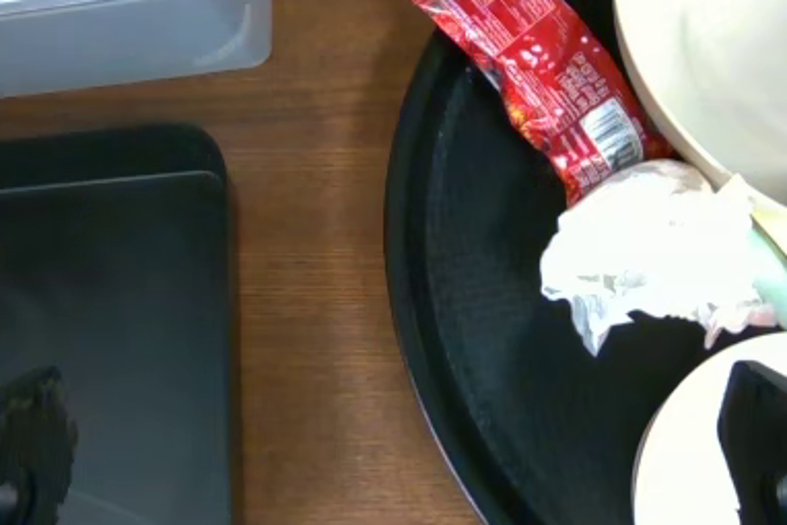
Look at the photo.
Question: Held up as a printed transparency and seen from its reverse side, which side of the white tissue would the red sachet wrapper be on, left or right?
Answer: Right.

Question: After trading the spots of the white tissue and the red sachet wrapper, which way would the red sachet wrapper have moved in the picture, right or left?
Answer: Right.

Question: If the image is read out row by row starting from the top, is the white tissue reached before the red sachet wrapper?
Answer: No.

